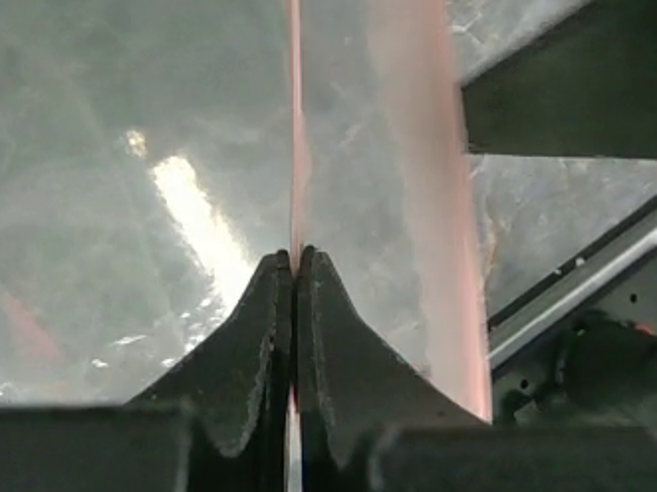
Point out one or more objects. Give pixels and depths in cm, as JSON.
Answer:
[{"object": "bag", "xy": [36, 74], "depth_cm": 38.1}]

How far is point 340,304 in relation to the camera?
0.12 meters

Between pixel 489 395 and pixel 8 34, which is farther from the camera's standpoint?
pixel 489 395

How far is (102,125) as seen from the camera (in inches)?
15.48

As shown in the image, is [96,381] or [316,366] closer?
[316,366]

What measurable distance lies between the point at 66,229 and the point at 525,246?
0.28m

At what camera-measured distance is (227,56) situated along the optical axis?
41.4cm

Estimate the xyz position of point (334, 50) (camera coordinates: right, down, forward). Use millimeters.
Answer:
(3, -112, 439)

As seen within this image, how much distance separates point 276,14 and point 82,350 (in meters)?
0.21

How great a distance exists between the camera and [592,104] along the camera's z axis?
0.492ft

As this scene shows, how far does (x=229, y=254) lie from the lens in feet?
1.38

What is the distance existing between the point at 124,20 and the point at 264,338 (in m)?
0.33

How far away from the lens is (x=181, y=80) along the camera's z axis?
0.41m

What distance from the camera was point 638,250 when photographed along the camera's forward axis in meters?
0.54

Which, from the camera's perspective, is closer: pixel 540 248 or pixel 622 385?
pixel 622 385

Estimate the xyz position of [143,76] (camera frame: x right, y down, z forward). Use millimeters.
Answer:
(-97, -89, 399)

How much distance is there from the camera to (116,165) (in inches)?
15.64

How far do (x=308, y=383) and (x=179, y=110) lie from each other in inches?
13.23
